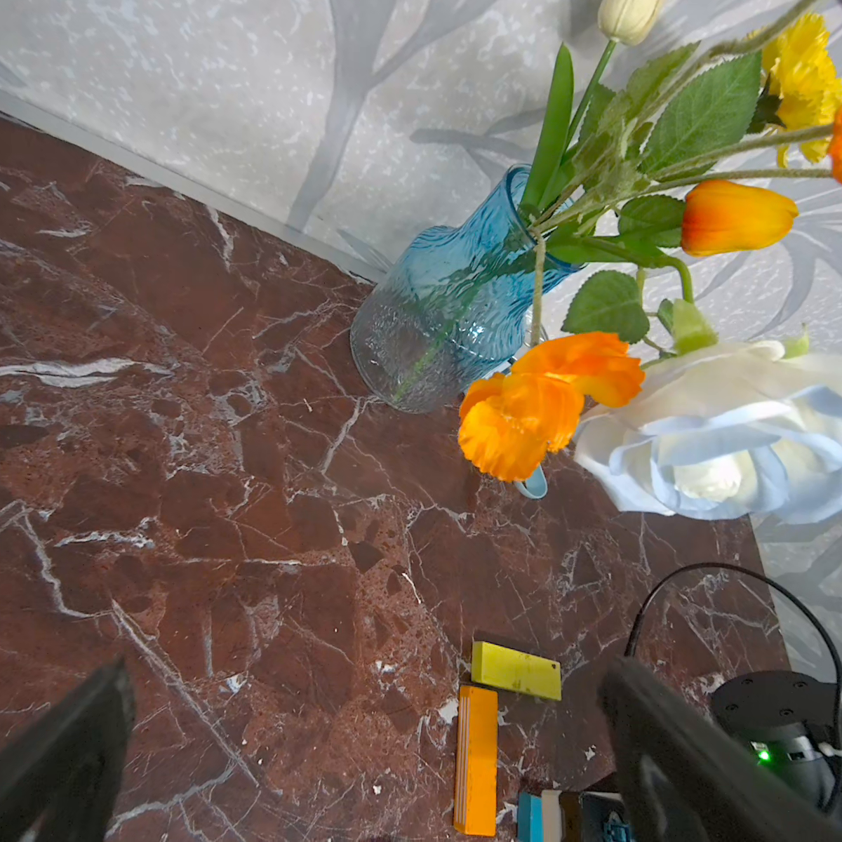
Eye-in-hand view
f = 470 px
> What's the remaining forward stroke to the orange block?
5.9 inches
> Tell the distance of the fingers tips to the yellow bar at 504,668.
13.9 inches
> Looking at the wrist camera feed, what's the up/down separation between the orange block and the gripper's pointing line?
11.2 inches down
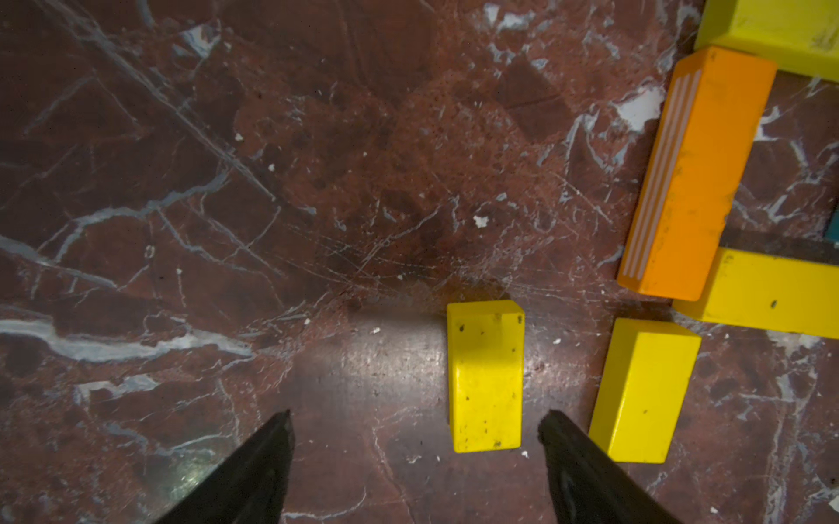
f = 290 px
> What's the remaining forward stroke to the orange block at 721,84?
2.4 inches
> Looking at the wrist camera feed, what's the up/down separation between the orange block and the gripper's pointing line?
3.7 inches up
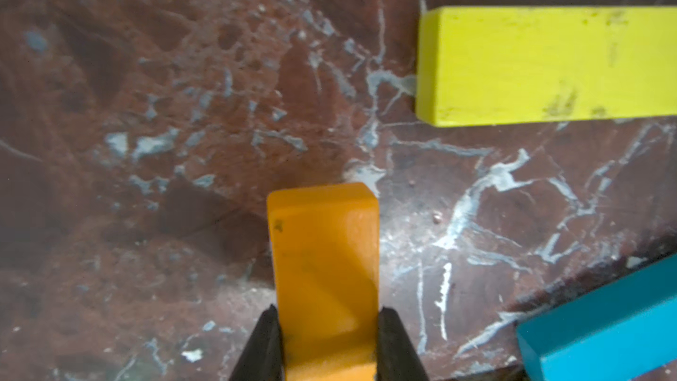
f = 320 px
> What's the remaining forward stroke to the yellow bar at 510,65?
0.9 inches
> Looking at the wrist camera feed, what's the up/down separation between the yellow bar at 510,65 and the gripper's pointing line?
2.7 inches up
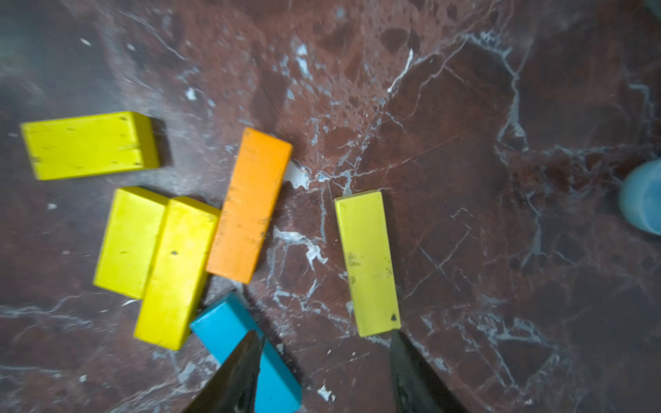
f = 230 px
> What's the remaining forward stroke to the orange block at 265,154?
2.9 inches
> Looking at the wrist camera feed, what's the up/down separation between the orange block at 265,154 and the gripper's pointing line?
2.1 inches up
